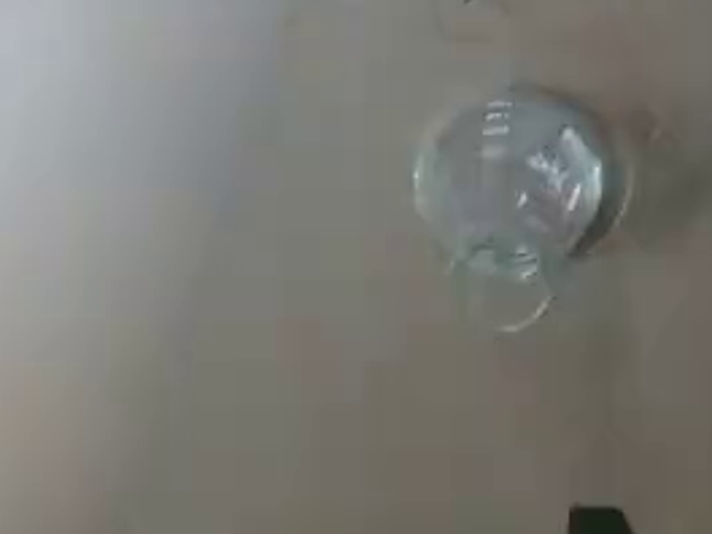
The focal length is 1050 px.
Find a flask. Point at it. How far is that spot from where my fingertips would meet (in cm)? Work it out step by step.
Where the fingertips would meet: pixel (267, 515), depth ≈ 15.6 cm
Flask: pixel (519, 184), depth ≈ 48.7 cm
Forward = object depth − fingertip depth = 48.7 − 15.6 = 33.1 cm
Right of the fingertips ≈ 9.9 cm
Down from the fingertips ≈ -3.8 cm
Total distance = √(forward² + right² + down²) = √(33.1² + 9.9² + (-3.8)²) = 34.8 cm
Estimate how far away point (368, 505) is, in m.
0.544
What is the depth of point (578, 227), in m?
0.481
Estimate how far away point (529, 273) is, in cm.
49.8
